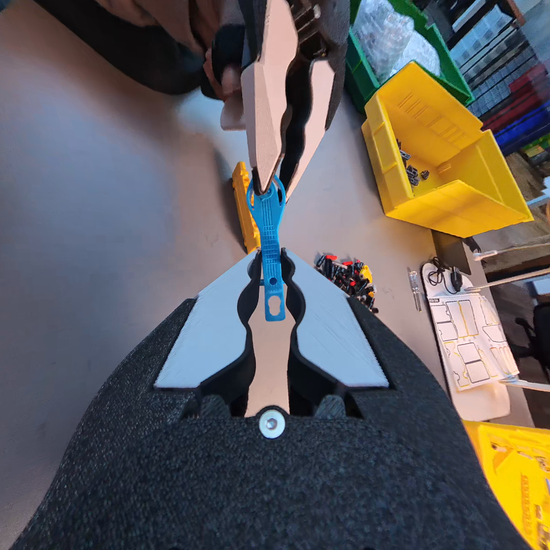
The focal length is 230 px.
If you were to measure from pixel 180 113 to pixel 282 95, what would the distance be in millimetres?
153

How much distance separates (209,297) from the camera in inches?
3.76

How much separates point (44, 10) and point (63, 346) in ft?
0.927

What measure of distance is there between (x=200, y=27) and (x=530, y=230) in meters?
4.678

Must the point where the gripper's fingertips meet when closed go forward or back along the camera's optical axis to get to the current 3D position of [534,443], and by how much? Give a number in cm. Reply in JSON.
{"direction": "forward", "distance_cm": 10.2}

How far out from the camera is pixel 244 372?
2.81 inches

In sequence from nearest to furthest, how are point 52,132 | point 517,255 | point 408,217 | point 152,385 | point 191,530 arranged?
1. point 191,530
2. point 152,385
3. point 52,132
4. point 408,217
5. point 517,255

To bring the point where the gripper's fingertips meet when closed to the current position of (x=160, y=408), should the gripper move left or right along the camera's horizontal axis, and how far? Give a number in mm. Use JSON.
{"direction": "left", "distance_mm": 29}

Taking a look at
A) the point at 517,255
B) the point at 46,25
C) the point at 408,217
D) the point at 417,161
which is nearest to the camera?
the point at 46,25

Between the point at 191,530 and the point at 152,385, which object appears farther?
the point at 152,385

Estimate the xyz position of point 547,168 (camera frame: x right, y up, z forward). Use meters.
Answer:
(5.397, 2.105, 4.565)

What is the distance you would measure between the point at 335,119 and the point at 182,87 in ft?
0.842

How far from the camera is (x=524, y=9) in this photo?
138.07 inches

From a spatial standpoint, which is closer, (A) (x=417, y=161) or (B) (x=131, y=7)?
(B) (x=131, y=7)

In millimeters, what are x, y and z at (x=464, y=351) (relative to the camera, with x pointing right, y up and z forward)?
(275, -111, 335)

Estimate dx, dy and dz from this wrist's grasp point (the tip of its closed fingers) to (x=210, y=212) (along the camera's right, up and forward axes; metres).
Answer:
(-0.061, 0.045, 0.064)

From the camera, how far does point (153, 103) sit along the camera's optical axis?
0.221 meters

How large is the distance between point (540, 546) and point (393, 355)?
1.547 ft

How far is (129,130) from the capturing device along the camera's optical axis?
201 mm

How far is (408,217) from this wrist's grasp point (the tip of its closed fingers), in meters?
0.321

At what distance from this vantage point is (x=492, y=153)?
46.5 cm

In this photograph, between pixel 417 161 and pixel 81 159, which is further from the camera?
pixel 417 161

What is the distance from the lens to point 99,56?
20.9 cm

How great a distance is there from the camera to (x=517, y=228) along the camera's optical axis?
3.043 metres

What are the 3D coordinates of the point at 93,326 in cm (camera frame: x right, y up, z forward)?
(-11.7, -3.3, 14.9)

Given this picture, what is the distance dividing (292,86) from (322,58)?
0.027 meters

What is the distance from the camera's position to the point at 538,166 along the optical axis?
4.584 meters
